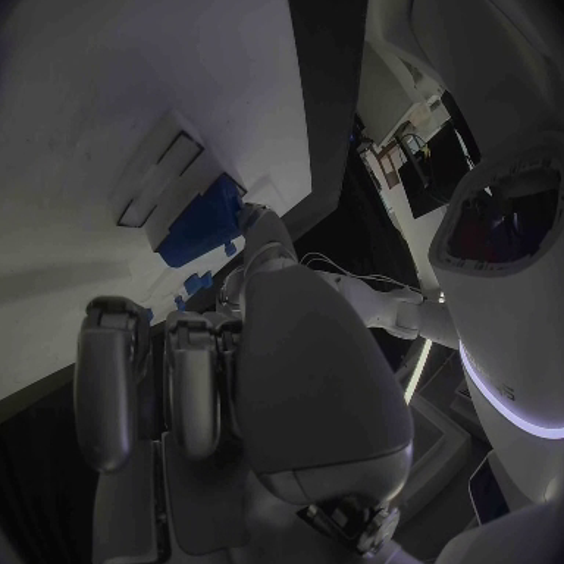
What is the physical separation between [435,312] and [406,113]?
982mm

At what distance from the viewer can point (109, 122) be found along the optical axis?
5.0cm

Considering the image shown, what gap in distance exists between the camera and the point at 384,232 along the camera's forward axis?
1.59 meters

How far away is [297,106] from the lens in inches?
4.83

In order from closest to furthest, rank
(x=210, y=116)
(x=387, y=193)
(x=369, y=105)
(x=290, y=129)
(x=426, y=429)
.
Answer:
(x=210, y=116) < (x=290, y=129) < (x=369, y=105) < (x=426, y=429) < (x=387, y=193)

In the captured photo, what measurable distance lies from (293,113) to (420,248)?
137.84 inches

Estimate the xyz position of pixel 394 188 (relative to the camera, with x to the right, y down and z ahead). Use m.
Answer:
(1.694, -1.120, 2.611)

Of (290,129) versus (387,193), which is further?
(387,193)

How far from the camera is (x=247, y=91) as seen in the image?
0.287 ft

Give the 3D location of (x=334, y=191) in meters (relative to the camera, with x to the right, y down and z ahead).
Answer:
(0.125, -0.171, 0.446)

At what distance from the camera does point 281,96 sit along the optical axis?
105mm

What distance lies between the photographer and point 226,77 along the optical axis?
0.239 feet

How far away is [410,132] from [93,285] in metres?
1.54

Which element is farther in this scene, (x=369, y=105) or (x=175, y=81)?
(x=369, y=105)

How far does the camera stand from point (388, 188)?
8.738ft

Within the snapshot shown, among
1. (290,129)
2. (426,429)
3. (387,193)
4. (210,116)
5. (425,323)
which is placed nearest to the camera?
(210,116)

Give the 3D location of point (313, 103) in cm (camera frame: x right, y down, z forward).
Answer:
(2.6, -11.0, 13.0)

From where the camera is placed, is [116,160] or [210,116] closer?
[116,160]

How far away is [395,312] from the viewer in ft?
1.66

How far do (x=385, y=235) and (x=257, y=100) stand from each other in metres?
1.77

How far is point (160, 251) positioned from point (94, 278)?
53 mm

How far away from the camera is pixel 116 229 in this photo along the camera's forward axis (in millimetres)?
97

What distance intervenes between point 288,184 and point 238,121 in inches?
5.34
